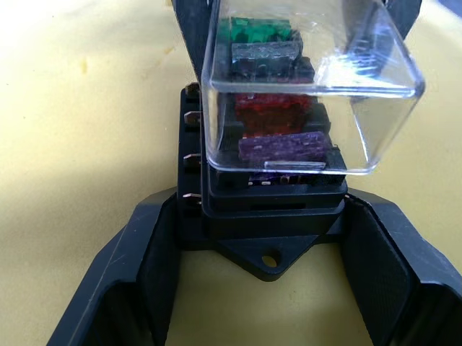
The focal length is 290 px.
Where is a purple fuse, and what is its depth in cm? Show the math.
Location: (308, 145)
Edge pixels: (239, 147), (328, 146)
Size in pixels = sqrt((328 - 239)**2 + (147 - 146)**2) = 89 px
True size ~ 2.0 cm
Depth = focal length * true size / size in pixels = 290 * 2.0 / 89 = 6.5 cm
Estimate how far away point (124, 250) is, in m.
0.062
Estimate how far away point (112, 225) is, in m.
0.097
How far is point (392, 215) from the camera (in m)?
0.070
